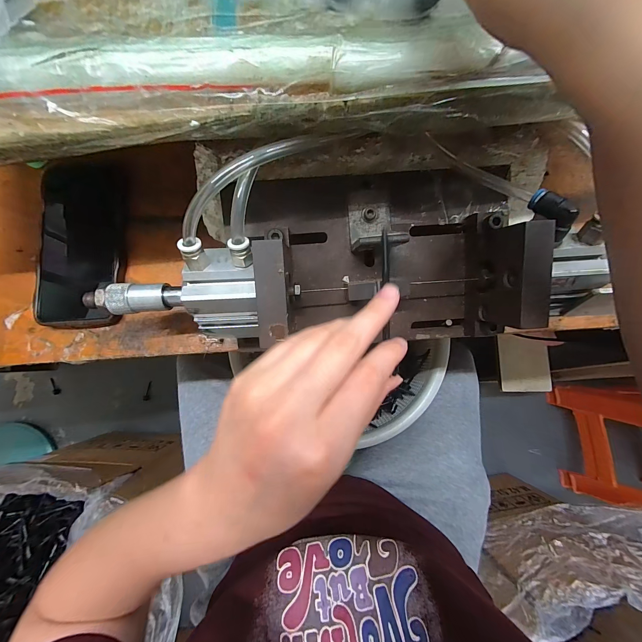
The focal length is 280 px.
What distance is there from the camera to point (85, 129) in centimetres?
15.4

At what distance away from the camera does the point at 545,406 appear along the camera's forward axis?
98.7cm

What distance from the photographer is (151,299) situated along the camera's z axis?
0.686 ft

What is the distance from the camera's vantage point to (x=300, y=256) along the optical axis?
0.797 feet

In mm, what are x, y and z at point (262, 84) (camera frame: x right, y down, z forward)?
(-31, -125, 147)

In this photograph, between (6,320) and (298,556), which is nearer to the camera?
(298,556)

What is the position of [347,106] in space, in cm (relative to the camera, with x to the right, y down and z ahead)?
(1.5, -12.0, 15.5)

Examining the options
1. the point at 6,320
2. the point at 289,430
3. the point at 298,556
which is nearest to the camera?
the point at 289,430

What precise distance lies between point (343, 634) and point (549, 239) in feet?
1.012

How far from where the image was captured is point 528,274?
0.182 metres

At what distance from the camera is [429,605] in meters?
0.190

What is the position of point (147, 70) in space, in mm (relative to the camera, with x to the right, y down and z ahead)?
(-89, -128, 141)

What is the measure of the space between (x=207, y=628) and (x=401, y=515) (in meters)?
0.229

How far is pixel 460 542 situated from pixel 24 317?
21.93 inches

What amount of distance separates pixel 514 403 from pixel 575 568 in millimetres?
609

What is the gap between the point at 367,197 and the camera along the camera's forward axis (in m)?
0.235

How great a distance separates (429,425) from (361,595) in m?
0.255

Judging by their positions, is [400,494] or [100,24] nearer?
[100,24]

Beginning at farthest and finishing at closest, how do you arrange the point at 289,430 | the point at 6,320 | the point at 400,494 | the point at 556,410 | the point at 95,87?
the point at 556,410, the point at 400,494, the point at 6,320, the point at 95,87, the point at 289,430

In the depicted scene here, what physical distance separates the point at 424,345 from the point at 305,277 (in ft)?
1.079

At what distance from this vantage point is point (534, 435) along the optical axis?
3.233ft

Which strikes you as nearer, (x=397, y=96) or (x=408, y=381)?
(x=397, y=96)

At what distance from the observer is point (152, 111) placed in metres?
0.151
